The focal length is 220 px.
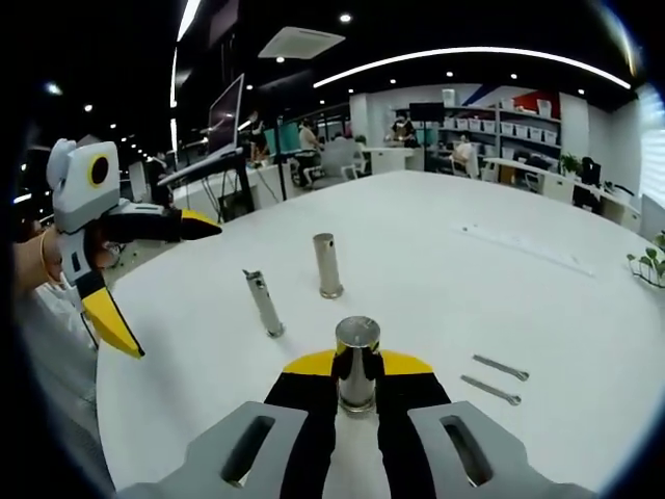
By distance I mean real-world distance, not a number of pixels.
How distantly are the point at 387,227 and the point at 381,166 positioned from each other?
3163mm

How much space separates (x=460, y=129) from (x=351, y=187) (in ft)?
15.904

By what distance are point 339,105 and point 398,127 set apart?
2.228m

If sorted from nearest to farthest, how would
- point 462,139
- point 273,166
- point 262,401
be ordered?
point 262,401
point 273,166
point 462,139

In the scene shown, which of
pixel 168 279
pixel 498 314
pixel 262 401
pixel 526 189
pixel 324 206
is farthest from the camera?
pixel 526 189

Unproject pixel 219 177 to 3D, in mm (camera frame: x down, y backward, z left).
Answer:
(-694, -1664, 1143)

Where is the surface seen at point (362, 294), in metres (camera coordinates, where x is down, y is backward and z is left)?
(0.042, -0.224, -0.016)

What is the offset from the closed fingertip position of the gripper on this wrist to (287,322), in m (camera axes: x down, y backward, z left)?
(0.003, -0.069, 0.059)

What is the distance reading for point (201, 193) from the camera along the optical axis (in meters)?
1.463

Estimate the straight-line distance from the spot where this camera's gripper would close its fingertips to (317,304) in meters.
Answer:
0.097

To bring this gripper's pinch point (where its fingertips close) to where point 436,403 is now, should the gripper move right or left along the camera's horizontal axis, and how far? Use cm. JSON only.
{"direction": "right", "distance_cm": 2.6}

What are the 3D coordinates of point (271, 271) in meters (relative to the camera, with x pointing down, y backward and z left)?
(0.023, -0.277, 0.098)

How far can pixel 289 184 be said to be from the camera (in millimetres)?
2070

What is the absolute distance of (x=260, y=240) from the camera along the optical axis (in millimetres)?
373

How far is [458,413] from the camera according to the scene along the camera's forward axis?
4.7 cm

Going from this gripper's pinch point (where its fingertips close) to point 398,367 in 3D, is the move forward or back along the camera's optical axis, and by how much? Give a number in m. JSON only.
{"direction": "back", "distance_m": 0.039}

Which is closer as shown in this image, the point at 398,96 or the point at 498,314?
the point at 498,314

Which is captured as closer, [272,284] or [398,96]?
[272,284]

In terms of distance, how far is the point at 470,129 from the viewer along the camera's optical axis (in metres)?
3.721

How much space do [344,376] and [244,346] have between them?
4.48 inches

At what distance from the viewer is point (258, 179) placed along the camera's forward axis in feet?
5.802

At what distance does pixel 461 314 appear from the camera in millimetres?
180

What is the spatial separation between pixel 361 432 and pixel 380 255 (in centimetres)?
22.1

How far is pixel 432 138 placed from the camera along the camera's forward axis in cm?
340.6

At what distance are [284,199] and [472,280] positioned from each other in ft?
5.973

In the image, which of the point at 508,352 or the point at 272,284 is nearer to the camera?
the point at 508,352

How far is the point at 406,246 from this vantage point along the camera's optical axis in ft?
0.999
